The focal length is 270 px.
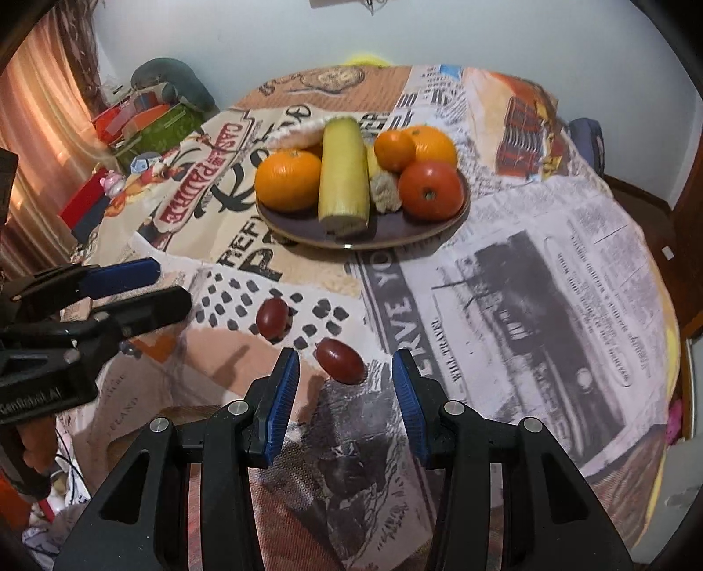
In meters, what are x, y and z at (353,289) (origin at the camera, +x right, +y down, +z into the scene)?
(0.007, -0.001, 0.179)

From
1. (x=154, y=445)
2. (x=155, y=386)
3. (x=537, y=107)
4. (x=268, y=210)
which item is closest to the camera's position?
(x=154, y=445)

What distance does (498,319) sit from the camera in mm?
151

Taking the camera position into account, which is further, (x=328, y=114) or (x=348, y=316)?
(x=328, y=114)

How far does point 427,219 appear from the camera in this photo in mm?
187

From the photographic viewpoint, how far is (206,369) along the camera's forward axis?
160mm

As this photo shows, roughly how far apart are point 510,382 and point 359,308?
104 millimetres

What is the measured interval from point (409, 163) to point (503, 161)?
14.5cm

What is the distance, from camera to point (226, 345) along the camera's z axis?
17.1cm

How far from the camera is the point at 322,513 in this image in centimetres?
10.3

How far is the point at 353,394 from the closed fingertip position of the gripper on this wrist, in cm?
2.5

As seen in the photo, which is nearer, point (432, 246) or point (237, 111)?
point (432, 246)

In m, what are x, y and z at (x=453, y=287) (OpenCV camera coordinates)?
(0.073, -0.002, 0.172)

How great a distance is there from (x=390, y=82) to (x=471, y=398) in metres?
0.531

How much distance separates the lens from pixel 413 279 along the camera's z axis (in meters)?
0.179

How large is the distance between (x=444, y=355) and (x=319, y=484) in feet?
0.329

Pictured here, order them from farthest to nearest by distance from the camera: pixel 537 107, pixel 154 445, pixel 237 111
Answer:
1. pixel 237 111
2. pixel 537 107
3. pixel 154 445

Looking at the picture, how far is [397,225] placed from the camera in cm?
20.3

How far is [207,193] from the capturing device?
291 mm

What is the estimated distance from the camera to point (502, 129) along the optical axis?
263 mm

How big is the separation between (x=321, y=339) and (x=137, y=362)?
155 millimetres

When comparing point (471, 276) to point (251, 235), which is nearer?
point (471, 276)

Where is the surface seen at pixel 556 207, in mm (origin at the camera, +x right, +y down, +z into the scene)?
(199, -78, 186)

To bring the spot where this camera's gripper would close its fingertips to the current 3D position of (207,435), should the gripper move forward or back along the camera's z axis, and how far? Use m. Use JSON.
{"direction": "back", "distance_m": 0.067}

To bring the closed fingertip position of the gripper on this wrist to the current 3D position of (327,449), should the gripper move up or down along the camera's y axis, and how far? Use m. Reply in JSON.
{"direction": "down", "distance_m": 0.046}

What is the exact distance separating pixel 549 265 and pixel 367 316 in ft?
0.478

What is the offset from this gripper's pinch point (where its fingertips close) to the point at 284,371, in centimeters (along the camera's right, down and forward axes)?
(-2.3, -0.6, -3.0)
